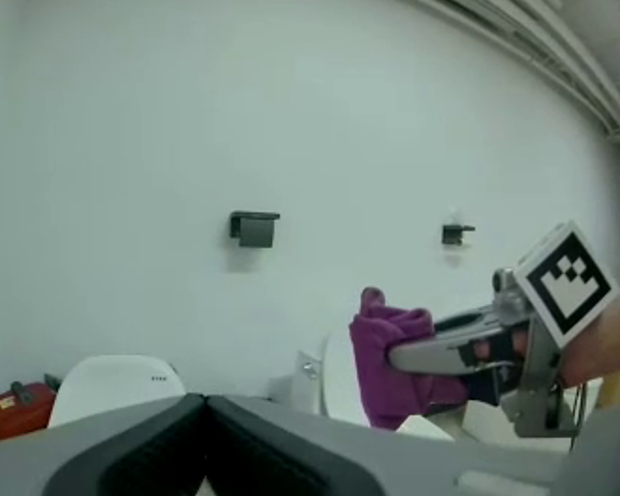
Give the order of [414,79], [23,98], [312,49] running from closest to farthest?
[23,98]
[312,49]
[414,79]

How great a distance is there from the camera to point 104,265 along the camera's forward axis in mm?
893

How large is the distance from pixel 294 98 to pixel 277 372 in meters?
1.22

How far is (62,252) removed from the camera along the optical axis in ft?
2.68

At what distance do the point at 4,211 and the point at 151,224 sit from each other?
2.145 ft

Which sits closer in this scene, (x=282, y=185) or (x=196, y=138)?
(x=196, y=138)

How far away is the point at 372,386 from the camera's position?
27.5 centimetres

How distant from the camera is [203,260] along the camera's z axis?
41.88 inches

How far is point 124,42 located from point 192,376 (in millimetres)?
1505

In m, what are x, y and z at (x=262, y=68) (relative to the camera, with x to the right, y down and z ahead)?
(-0.164, -0.796, 1.143)

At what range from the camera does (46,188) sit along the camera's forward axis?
777 millimetres

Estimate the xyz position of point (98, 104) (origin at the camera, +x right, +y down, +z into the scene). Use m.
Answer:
(-0.804, -0.615, 0.858)

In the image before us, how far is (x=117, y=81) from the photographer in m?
0.89

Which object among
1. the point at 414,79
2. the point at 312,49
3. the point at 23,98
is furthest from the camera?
the point at 414,79

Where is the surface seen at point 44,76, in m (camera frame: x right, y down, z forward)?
(-1.048, -0.783, 0.740)

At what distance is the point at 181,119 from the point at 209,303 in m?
0.77

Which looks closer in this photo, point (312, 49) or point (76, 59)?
point (76, 59)

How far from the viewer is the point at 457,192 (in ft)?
5.33

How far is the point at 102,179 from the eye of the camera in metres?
0.88

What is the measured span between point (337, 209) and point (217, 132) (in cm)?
61.5

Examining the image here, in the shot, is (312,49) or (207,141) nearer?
(207,141)

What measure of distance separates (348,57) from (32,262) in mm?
1737

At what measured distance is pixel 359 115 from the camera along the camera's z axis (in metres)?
1.34
